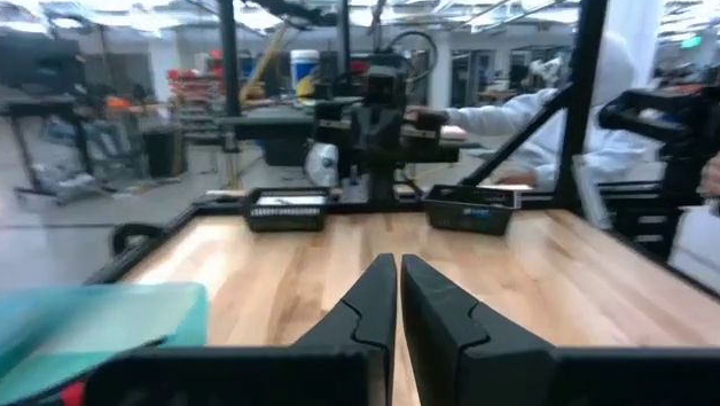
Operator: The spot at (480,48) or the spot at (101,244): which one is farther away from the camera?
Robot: the spot at (480,48)
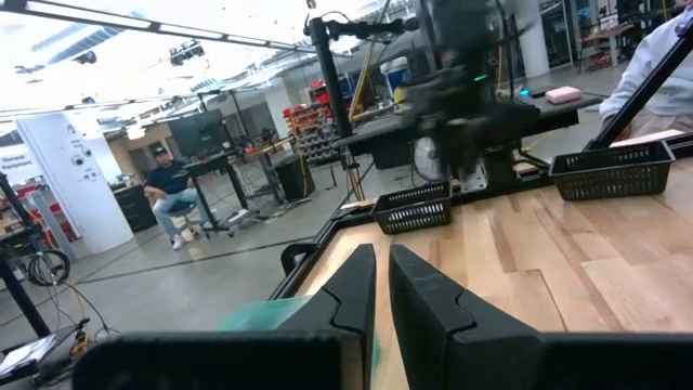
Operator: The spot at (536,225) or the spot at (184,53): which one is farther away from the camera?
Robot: the spot at (184,53)
